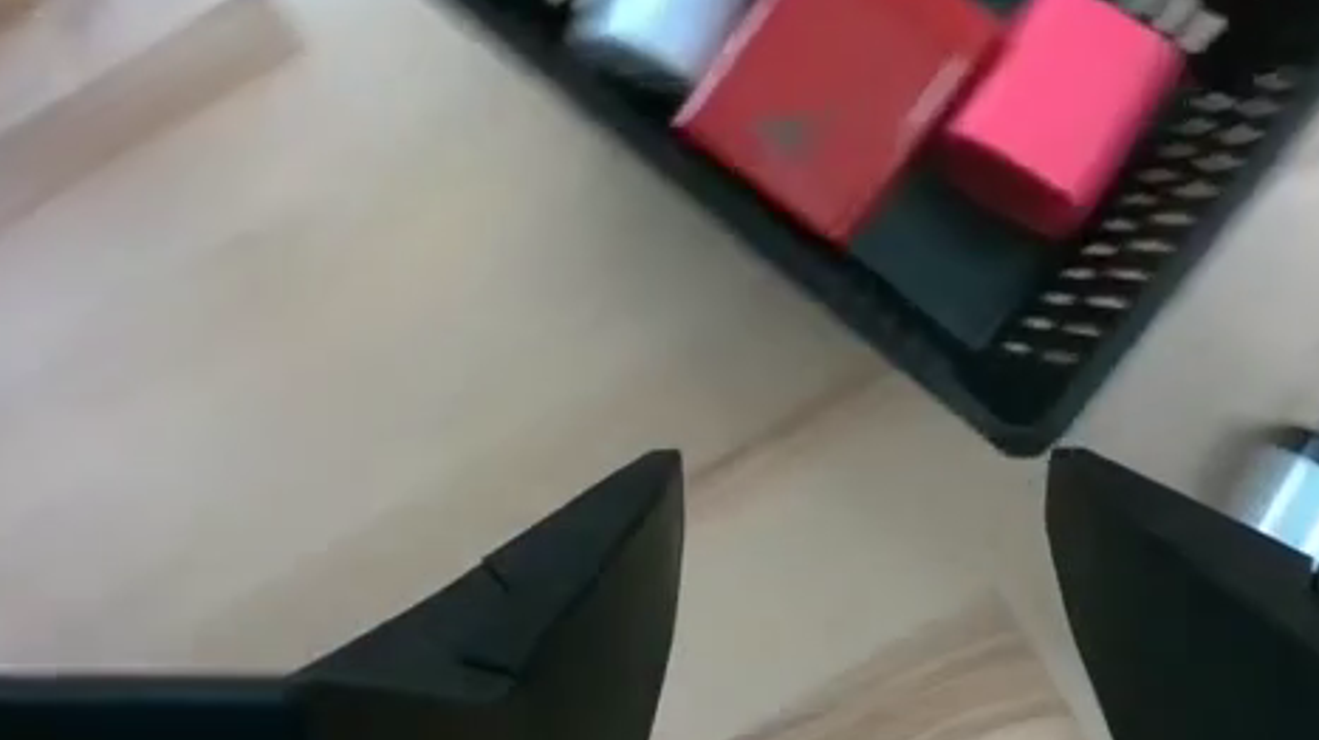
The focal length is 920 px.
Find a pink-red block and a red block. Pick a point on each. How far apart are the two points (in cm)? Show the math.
Pink-red block: pixel (1063, 103), depth: about 17.9 cm
Red block: pixel (837, 66), depth: about 18.5 cm
Offset in the image plane: about 4.5 cm
Depth offset = 18.5 - 17.9 = 0.6 cm
Total distance = sqrt(offset in the image plane^2 + depth offset^2) = sqrt(4.5^2 + 0.6^2) = 4.5 cm
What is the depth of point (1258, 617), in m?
0.067
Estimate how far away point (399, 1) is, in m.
0.227
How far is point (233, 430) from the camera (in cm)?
22.2
